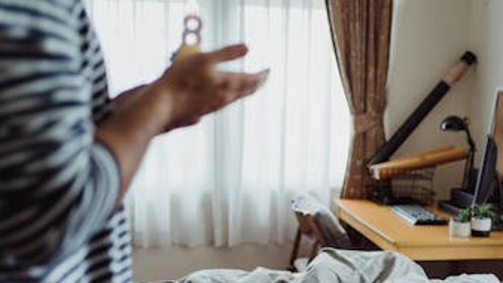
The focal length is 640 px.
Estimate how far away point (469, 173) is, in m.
3.154
